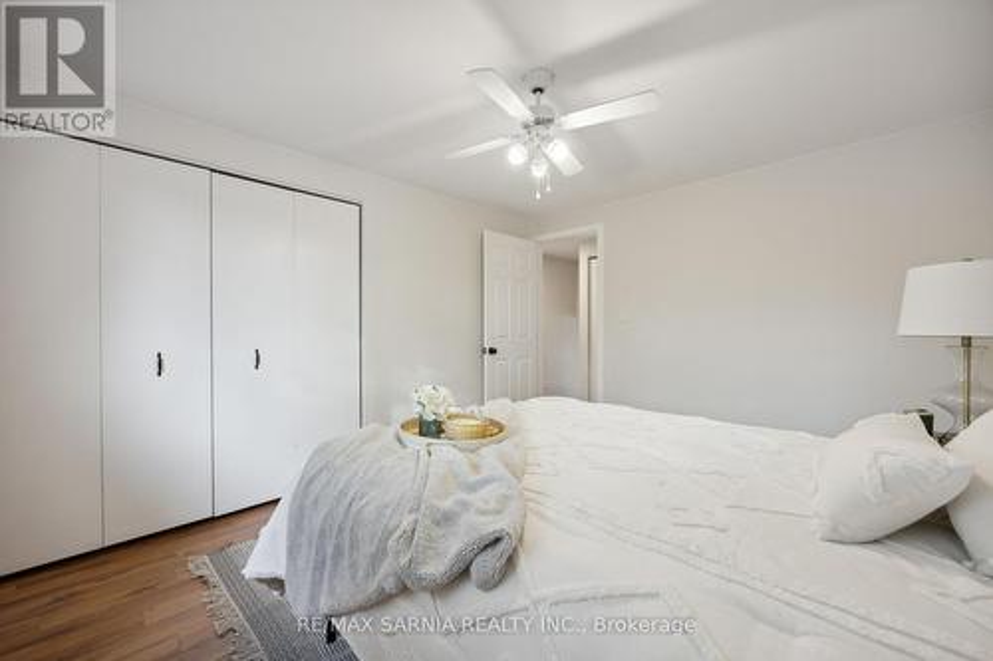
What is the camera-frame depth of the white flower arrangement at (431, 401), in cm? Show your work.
Edges: (412, 401), (454, 401)
Actual size parallel to the image plane ≈ 17.9 cm
Size in pixels = 454 - 412 = 42 px
Focal length ≈ 400 px
Distance = focal length * actual size / size in pixels = 400 * 17.9 / 42 = 170.5 cm
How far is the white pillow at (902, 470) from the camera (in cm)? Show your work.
Edges: (818, 477), (971, 477)
Actual size parallel to the image plane ≈ 35.1 cm
Size in pixels = 971 - 818 = 153 px
Distance = focal length * actual size / size in pixels = 400 * 35.1 / 153 = 91.8 cm
